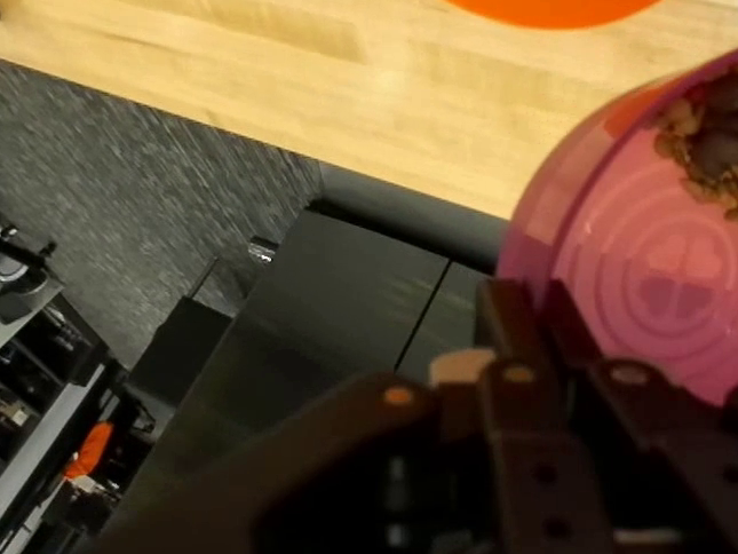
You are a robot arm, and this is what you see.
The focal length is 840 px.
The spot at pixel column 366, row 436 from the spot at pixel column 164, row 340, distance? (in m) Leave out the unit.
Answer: 3.67
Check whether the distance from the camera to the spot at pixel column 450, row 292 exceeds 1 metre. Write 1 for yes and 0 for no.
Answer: 1
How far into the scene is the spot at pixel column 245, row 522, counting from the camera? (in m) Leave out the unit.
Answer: 0.09
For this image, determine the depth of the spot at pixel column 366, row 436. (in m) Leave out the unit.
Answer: 0.11
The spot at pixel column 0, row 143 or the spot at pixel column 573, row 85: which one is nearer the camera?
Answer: spot at pixel column 573, row 85
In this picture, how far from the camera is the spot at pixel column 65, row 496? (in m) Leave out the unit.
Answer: 6.60
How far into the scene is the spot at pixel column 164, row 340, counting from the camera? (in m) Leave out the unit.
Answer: 3.66
